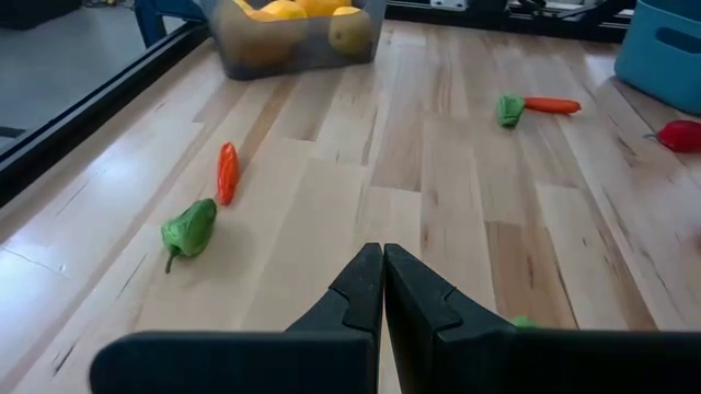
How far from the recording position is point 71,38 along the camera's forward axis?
2514mm

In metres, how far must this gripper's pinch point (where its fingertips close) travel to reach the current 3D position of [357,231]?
0.125

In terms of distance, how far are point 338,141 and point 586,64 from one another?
36.3 cm

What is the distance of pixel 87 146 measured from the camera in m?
0.284

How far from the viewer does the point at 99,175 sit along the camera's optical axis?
260mm

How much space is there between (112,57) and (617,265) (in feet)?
9.661

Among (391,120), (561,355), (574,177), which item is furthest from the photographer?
(391,120)

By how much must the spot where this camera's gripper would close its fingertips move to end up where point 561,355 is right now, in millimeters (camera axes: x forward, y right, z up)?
(-74, 11, 3)

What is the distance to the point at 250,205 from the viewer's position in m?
0.246

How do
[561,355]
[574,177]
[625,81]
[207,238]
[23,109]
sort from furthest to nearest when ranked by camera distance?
[23,109] → [625,81] → [574,177] → [207,238] → [561,355]

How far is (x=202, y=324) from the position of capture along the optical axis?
0.184 m

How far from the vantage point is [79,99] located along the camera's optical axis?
30.0 centimetres

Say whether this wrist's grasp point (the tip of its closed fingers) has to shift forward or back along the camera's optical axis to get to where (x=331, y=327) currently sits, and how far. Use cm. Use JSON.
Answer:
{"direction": "back", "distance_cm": 5.1}

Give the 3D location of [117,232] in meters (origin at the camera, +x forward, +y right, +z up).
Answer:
(0.224, -0.149, -0.021)

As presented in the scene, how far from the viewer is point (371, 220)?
24.1 centimetres

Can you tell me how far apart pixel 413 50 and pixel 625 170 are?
10.81 inches

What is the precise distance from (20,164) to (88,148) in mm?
47

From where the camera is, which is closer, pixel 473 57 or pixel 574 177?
pixel 574 177

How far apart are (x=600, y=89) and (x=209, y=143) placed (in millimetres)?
422

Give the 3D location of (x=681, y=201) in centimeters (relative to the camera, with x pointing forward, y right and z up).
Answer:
(26.9, 25.2, -0.2)

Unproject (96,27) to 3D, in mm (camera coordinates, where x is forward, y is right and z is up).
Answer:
(2677, -1951, 1313)

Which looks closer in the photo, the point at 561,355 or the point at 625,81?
the point at 561,355

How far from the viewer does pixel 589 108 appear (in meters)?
0.367

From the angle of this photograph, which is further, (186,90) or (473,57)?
(473,57)

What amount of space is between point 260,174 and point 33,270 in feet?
0.474

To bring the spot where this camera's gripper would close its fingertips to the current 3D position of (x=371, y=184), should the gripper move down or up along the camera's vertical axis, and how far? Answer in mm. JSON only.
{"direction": "up", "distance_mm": 31}

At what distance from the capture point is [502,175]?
0.927 ft
